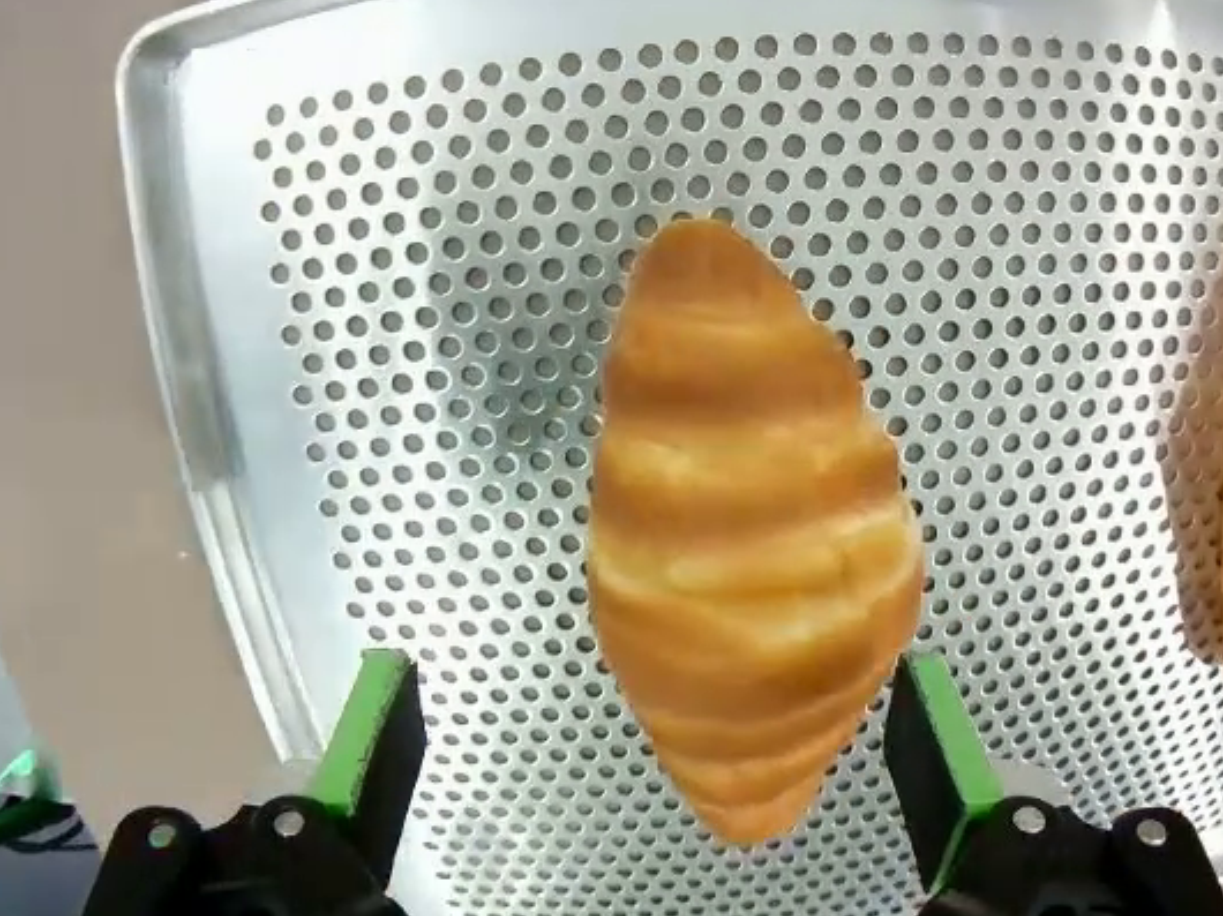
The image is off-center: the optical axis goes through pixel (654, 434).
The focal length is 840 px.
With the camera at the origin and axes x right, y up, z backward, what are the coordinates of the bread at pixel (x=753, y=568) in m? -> (0.017, -0.024, -0.144)
